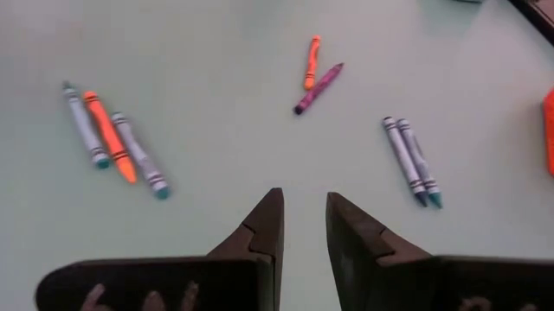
If you flipped this picture across its vertical axis, on which side of the blue-grey crayon near (389, 123) would the orange crayon near (118, 152) be: left or right?
Answer:
right
If the orange crayon near (118, 152) slides right in the image, does the sideways gap between it and the blue-grey crayon near (389, 123) get smaller?
Answer:
yes
If y grows downward from the top of the photo, does the purple crayon near (324, 82) have a smaller y than the orange crayon near (118, 152)?
Answer:
yes
